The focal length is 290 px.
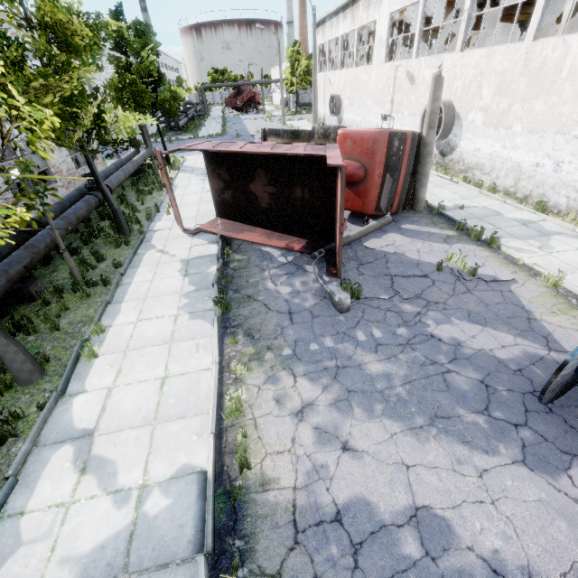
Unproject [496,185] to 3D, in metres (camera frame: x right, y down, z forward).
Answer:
(9.30, -4.64, 12.96)

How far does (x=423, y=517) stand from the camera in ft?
12.4

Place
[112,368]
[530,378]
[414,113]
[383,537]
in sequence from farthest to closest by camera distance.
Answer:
1. [414,113]
2. [112,368]
3. [530,378]
4. [383,537]

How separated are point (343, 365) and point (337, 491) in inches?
89.0

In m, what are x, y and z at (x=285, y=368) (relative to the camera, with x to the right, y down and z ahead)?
(-0.06, 1.62, 5.91)

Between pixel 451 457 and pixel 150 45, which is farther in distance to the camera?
pixel 150 45

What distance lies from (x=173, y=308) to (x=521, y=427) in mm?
7699

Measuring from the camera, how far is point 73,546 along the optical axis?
3.77 meters

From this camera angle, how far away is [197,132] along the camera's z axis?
38188mm

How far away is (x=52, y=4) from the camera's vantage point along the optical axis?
7.84 m

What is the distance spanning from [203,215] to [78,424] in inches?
397

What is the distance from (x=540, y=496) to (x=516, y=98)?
14366 mm

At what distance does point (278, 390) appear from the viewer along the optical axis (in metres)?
5.48

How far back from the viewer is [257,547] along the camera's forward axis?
3645 mm

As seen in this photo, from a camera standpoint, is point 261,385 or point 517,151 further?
point 517,151

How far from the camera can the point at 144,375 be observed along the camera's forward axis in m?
6.00

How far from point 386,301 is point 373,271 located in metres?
1.42

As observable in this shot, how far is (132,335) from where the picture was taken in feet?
23.0

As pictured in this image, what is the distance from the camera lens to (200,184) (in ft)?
58.1

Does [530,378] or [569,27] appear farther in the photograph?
[569,27]

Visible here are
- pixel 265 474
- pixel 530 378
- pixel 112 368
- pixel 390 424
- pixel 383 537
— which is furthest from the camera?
pixel 112 368

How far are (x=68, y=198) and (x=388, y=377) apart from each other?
1471 cm

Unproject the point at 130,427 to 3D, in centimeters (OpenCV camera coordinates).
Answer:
(-278, 243, 507)
